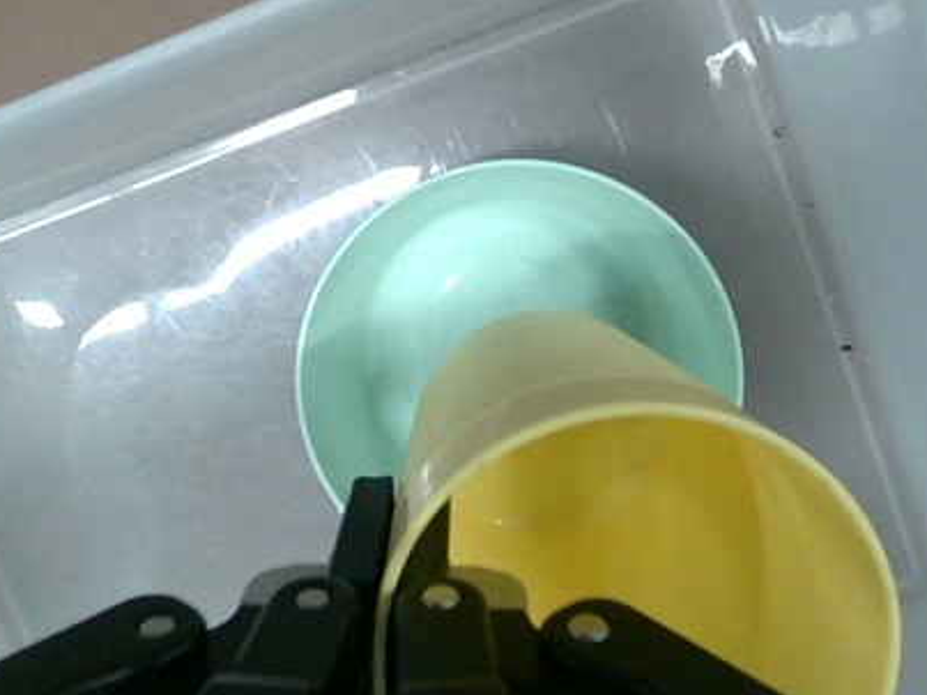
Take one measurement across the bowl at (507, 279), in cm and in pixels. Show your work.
Actual size ≈ 12.5 cm
Edge pixels: (296, 364), (706, 260)
Size in the image = √((706 − 296)² + (364 − 260)²) = 423 px
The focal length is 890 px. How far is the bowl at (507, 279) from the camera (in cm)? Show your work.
Depth = focal length × actual size / size in the image = 890 × 12.5 / 423 = 26.3 cm
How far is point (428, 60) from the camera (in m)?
0.276
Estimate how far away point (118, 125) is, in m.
0.226
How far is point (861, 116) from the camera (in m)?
0.247
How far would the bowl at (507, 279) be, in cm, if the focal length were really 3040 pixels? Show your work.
Depth = focal length × actual size / size in the image = 3040 × 12.5 / 423 = 89.8 cm
